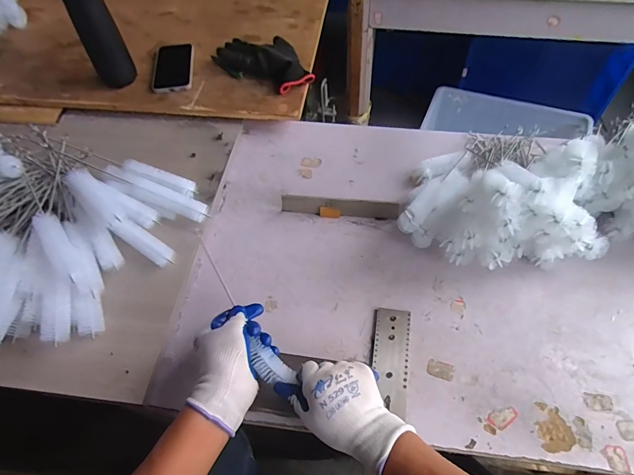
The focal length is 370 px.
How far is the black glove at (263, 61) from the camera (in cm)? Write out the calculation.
Opposite edges: (219, 47), (313, 81)
True span ≈ 20.4 cm
Span in the image = √((313 − 219)² + (81 − 47)²) = 100 px
Depth = focal length × true span / span in the image = 370 × 20.4 / 100 = 75.5 cm
